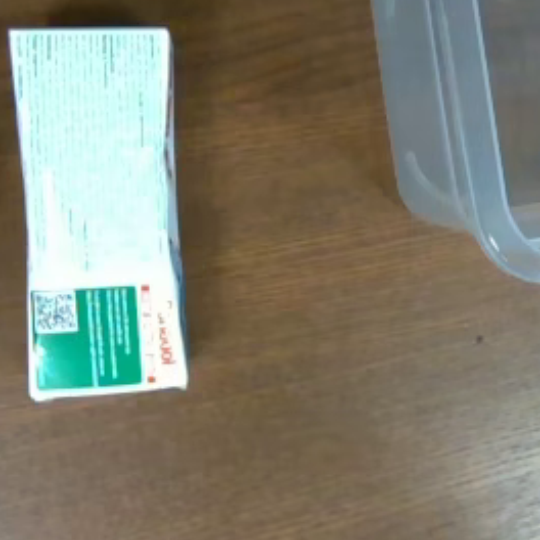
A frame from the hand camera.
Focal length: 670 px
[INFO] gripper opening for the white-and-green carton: 0.046 m.
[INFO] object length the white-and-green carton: 0.118 m.
